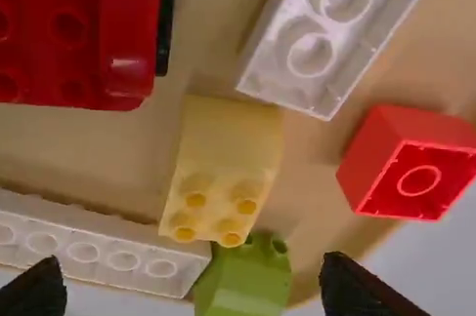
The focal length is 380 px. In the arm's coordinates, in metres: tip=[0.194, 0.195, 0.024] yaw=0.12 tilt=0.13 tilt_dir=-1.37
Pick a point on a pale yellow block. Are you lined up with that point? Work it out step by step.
Pale yellow block: pixel (229, 149)
Going straight down, the gripper lands at: (192, 191)
Offset right in the image ≈ 0.011 m
Offset up in the image ≈ 0.014 m
Image right, in the arm's axes = (cos(yaw), sin(yaw)) = (cos(0.12), sin(0.12)) = (0.993, 0.120)
Image up, in the arm's axes = (-sin(yaw), cos(yaw)) = (-0.120, 0.993)
Move = offset right · image right + offset up · image up = 0.011 · (0.993, 0.120) + 0.014 · (-0.120, 0.993) = (0.009, 0.015) m
Goal = tip + move = (0.194, 0.195) + (0.009, 0.015) = (0.203, 0.210) m
Distance to move = √(0.009² + 0.015²) = 0.017 m
Lined up (within 0.02 m)? 0.017 < 0.02, so yes
